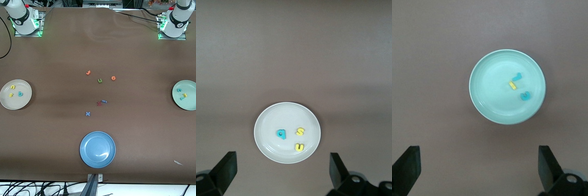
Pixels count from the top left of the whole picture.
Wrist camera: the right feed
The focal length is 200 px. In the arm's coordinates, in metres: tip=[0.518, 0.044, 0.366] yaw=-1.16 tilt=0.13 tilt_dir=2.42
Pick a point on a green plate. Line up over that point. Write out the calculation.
Green plate: at (489, 99)
Spot straight below the gripper: (505, 77)
Offset right in the image ≈ -0.044 m
Offset up in the image ≈ -0.061 m
Image right, in the arm's axes = (cos(yaw), sin(yaw)) = (cos(-1.16), sin(-1.16)) = (0.399, -0.917)
Image up, in the arm's axes = (-sin(yaw), cos(yaw)) = (0.917, 0.399)
Move = offset right × image right + offset up × image up = -0.044 × (0.399, -0.917) + (-0.061) × (0.917, 0.399) = (-0.073, 0.016) m
Goal = tip + move = (0.518, 0.044) + (-0.073, 0.016) = (0.445, 0.060) m
Distance to move = √((-0.073)² + 0.016²) = 0.075 m
Lined up before the move (within 0.02 m)? 0.075 ≥ 0.02, so no
